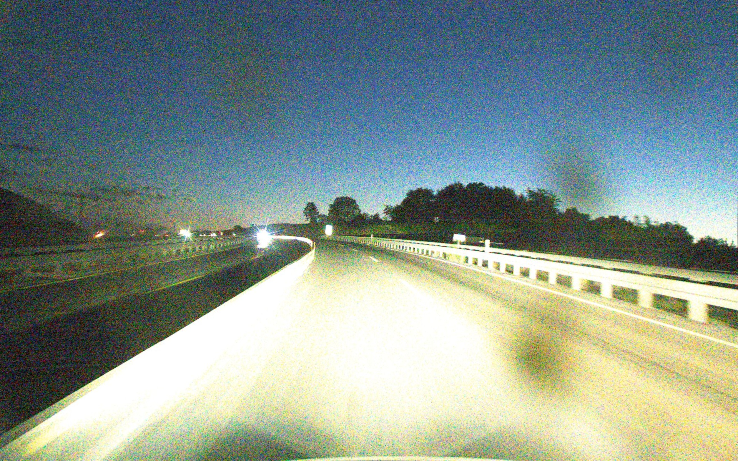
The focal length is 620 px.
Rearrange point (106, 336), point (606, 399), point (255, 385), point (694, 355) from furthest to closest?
point (106, 336), point (694, 355), point (255, 385), point (606, 399)

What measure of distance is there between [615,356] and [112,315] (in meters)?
8.20

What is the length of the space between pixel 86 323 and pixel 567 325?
784 cm

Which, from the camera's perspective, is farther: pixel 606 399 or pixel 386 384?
pixel 386 384

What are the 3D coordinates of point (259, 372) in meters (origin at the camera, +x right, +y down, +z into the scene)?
(-1.24, 1.49, 6.66)

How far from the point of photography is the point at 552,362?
23.7 ft

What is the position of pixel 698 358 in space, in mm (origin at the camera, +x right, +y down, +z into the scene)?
(4006, 1550, 7684)

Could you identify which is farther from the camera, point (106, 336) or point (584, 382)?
point (106, 336)

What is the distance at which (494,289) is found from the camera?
54.5 ft

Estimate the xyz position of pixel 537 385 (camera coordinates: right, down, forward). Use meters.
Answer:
(1.60, 1.50, 6.15)

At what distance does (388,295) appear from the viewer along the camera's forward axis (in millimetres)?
14737

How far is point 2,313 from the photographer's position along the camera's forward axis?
10.8m

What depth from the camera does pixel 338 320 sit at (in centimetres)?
1060

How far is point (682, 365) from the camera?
7296 millimetres

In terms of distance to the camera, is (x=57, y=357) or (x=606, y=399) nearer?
(x=606, y=399)

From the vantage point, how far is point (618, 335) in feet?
30.5

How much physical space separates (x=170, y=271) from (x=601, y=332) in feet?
53.9

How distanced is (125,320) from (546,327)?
22.8ft

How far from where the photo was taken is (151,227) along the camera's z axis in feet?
101

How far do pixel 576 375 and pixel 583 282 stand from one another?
495 inches

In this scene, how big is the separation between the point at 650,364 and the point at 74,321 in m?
8.48

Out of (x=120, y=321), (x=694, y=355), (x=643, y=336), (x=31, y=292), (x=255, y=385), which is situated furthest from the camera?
(x=31, y=292)

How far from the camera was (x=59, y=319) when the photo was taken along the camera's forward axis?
10.2 m
